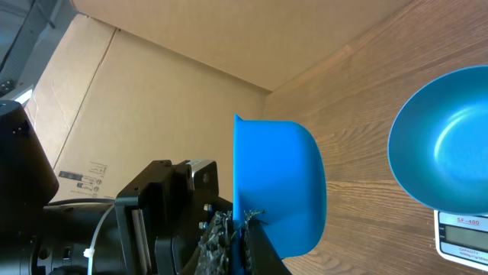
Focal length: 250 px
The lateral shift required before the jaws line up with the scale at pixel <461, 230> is 0.281 m to the right.
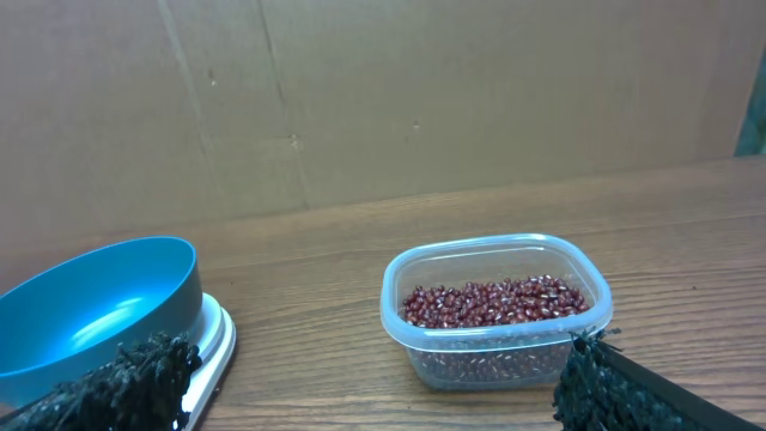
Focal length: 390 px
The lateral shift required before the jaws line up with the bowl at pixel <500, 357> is 0.080 m to the right.
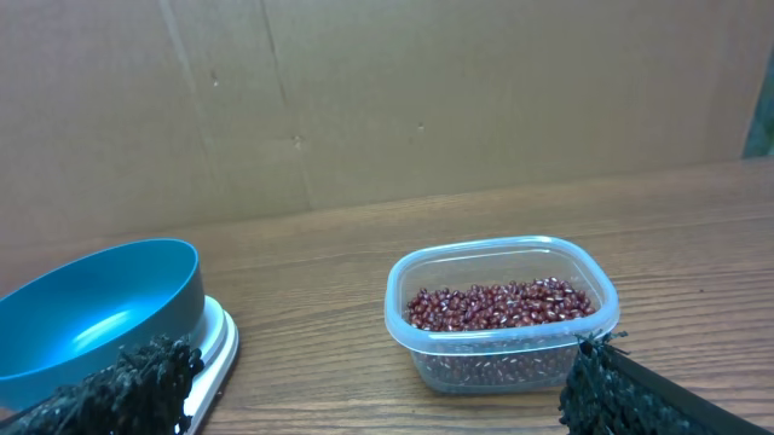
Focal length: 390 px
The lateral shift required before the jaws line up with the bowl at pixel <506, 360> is 0.080 m to the right.
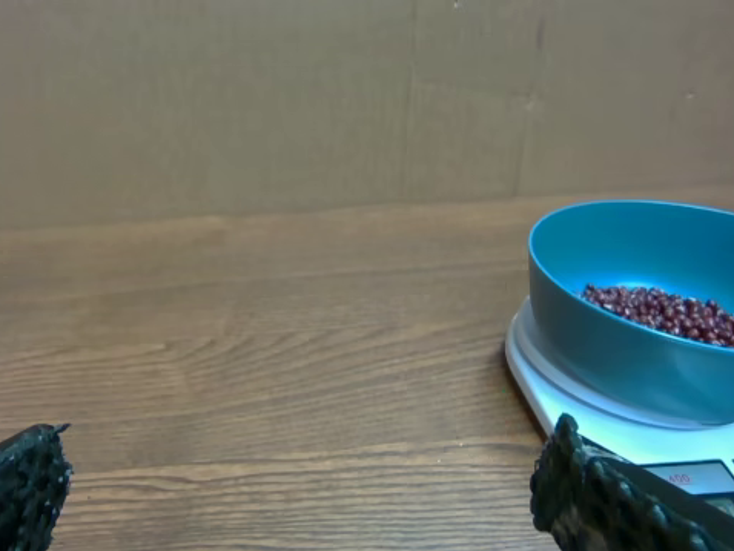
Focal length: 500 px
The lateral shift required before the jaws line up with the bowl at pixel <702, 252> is 0.262 m to the right.
